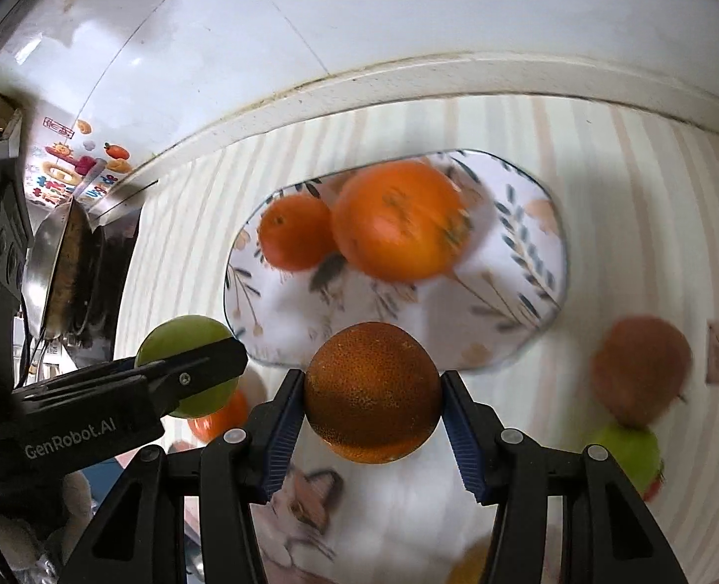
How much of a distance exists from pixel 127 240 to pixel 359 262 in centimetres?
57.1

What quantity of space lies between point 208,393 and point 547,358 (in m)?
0.200

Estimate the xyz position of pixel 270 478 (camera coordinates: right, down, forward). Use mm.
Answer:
(-22, 46, 63)

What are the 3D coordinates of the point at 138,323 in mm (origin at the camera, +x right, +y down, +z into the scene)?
(-348, 47, 391)

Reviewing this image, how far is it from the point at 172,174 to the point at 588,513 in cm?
62.6

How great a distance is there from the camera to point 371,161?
26.7 centimetres

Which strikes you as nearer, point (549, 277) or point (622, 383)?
point (622, 383)

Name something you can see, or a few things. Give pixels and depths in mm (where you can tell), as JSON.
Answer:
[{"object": "blurred reddish-brown fruit", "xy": [642, 371]}, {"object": "yellow fruit", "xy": [466, 579]}, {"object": "orange fruit", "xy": [218, 420], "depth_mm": 222}, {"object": "larger orange", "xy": [399, 220], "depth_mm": 150}, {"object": "floral plate", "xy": [533, 279], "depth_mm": 173}, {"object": "green apple", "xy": [176, 338], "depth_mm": 128}]

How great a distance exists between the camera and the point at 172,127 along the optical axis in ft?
1.150

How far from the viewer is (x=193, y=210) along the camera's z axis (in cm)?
37.9

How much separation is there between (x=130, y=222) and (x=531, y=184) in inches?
26.81

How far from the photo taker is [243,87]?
283 mm

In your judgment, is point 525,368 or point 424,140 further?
point 424,140

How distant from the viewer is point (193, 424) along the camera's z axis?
0.743 feet

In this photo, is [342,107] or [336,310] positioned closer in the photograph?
[336,310]

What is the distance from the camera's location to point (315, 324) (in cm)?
24.1

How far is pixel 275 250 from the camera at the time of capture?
220mm

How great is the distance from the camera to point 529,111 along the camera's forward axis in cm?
21.1
